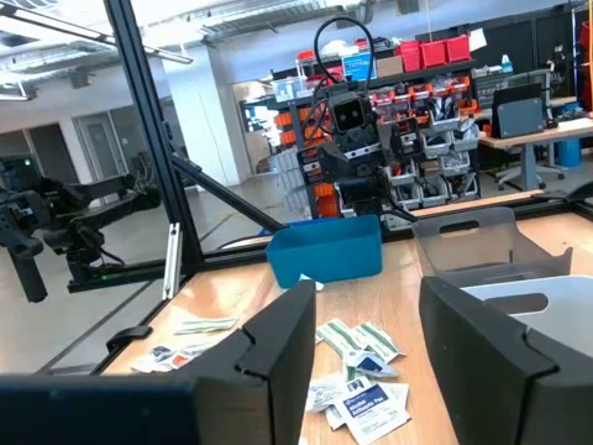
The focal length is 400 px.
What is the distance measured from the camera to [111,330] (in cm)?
260.7

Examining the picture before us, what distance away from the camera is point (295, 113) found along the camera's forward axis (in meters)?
2.669

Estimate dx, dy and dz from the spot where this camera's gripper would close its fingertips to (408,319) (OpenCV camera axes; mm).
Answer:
(116, 98, 366)

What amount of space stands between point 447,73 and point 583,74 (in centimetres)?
246.5

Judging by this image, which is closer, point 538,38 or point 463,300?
point 463,300

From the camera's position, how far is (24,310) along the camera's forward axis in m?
3.297

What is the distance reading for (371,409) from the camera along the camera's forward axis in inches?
13.26

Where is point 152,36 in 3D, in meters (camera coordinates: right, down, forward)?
(-1.461, -1.902, 4.228)

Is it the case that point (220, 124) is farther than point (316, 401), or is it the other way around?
point (220, 124)

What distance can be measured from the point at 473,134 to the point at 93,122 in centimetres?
407.0

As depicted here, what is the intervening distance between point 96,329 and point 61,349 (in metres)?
0.225

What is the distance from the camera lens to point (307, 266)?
622 mm

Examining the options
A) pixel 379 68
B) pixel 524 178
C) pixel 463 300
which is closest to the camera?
pixel 463 300

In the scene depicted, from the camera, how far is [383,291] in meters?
0.561

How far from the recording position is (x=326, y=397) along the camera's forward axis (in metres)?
0.361

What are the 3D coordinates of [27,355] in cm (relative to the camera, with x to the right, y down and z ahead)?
(-159.3, 79.2, 250.5)

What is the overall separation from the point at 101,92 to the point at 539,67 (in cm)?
446.7

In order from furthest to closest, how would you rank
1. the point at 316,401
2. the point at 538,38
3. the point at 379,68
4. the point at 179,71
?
the point at 179,71
the point at 538,38
the point at 379,68
the point at 316,401

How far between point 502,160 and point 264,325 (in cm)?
417.0

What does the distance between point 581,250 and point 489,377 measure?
1.973 feet

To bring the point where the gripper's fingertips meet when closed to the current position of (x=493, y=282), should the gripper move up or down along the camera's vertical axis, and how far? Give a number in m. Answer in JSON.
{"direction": "down", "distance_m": 0.039}

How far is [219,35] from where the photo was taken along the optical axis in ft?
14.410

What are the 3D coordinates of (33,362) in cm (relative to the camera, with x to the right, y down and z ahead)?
(-148.1, 79.6, 238.0)

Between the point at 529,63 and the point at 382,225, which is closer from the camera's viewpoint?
the point at 382,225

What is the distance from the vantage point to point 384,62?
206.4 centimetres

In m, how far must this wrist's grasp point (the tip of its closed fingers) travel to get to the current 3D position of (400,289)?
0.465

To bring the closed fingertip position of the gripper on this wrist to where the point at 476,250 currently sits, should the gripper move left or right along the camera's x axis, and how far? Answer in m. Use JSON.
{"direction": "right", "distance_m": 0.239}
